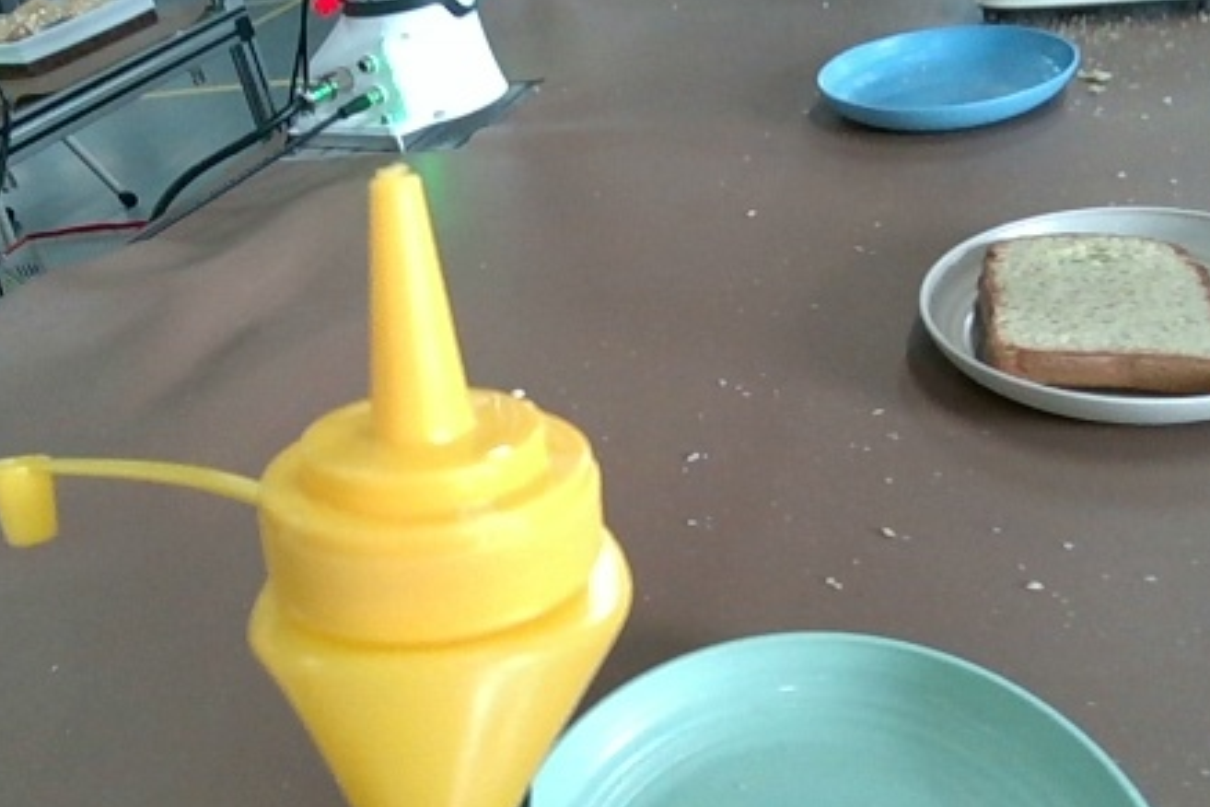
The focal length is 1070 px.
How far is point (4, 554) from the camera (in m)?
0.58
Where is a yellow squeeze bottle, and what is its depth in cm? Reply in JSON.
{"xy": [443, 606], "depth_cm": 11.0}
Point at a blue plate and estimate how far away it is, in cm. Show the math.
Position in the image: (965, 76)
Edge pixels: (822, 91), (1077, 65)
Span in pixels = sqrt((1077 - 822)^2 + (91 - 65)^2) = 256 px
Physical span: about 19.4 cm
Depth = focal length * physical span / span in pixels = 1070 * 19.4 / 256 = 81.1 cm
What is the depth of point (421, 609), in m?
0.11
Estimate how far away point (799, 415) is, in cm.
54.7
